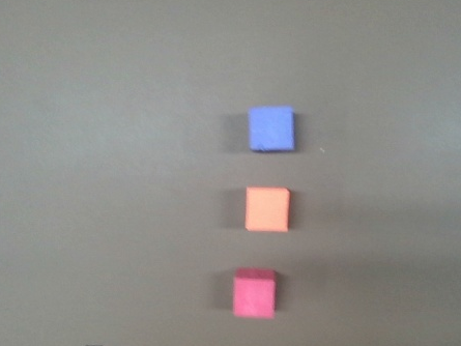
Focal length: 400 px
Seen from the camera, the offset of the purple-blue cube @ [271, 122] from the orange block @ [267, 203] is 0.005 m right, 0.114 m up and 0.013 m back.
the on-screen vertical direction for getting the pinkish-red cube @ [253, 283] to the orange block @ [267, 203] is up
